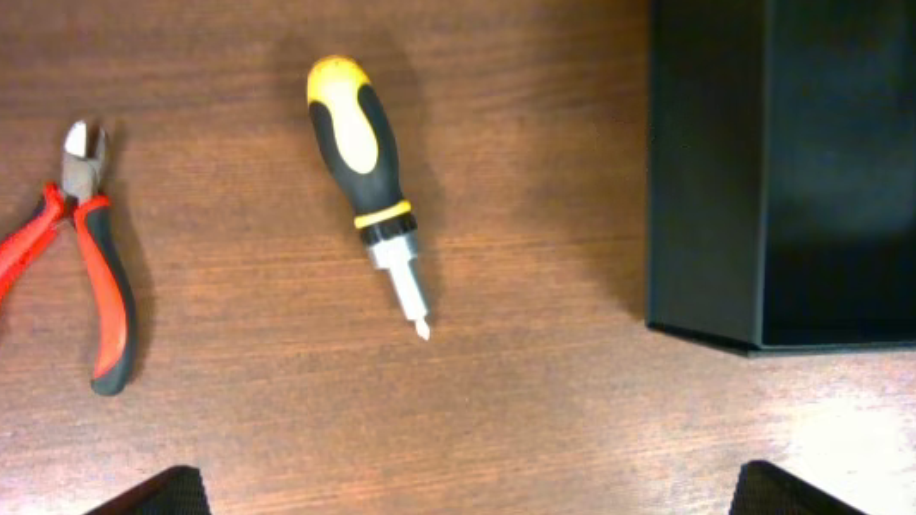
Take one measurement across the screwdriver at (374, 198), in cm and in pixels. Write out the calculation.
Real span: about 12.1 cm
Edges: (328, 58), (421, 336)
Apparent span = sqrt((421 - 328)^2 + (336 - 58)^2) = 293 px
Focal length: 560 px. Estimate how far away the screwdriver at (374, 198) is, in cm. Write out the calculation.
Depth = focal length * real span / apparent span = 560 * 12.1 / 293 = 23.1 cm
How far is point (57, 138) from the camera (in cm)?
23.2
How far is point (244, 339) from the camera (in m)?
0.245
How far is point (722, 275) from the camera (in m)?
0.201
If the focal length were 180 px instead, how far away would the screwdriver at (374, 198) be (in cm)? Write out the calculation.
Depth = focal length * real span / apparent span = 180 * 12.1 / 293 = 7.4 cm
